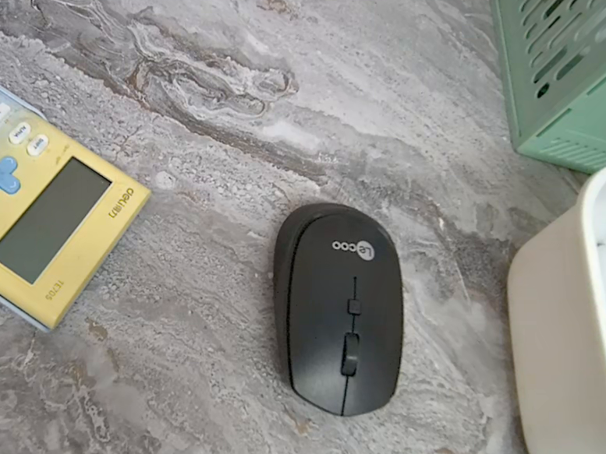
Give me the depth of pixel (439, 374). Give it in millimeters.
273
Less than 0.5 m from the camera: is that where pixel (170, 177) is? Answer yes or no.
yes
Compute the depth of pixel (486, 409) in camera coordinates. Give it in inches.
10.8
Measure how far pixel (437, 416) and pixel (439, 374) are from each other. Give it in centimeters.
2.0
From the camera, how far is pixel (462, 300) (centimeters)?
29.8
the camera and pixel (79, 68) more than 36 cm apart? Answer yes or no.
no
